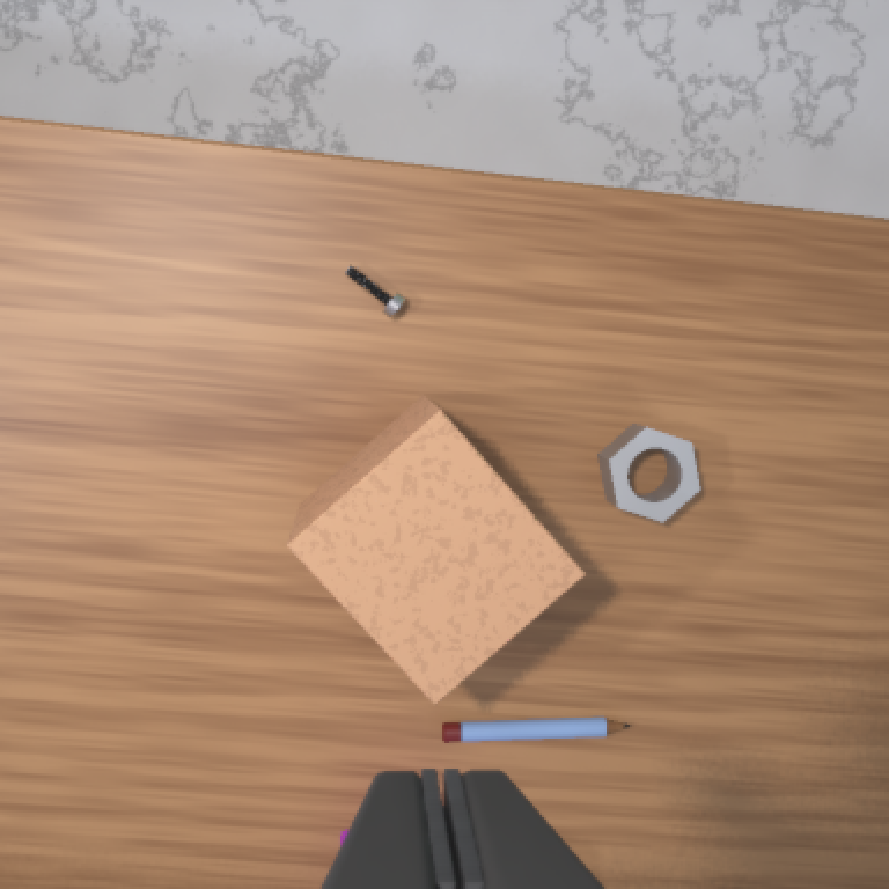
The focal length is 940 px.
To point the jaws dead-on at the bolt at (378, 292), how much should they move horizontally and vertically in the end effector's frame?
Left: 3 mm and up: 81 mm
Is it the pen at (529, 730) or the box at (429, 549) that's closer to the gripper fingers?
The box
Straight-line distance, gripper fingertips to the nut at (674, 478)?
About 333 mm
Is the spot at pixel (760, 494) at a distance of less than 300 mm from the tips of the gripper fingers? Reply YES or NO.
NO
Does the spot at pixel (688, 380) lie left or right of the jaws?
Right
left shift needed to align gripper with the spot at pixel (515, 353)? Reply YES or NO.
NO
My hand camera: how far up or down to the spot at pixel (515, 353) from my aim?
Up: 54 mm
